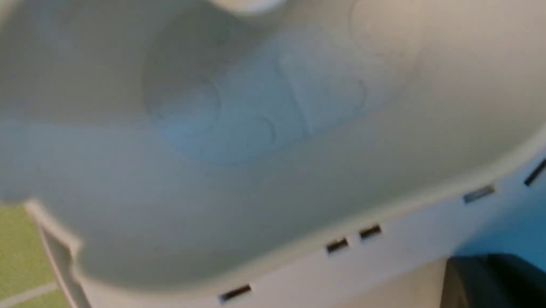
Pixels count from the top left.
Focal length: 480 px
the cup-shaped holder at (277, 132) depth estimate: 11 centimeters
the point at (332, 256) z distance from camera: 12 centimeters
the point at (84, 167)–the point at (489, 73) distance: 6 centimeters
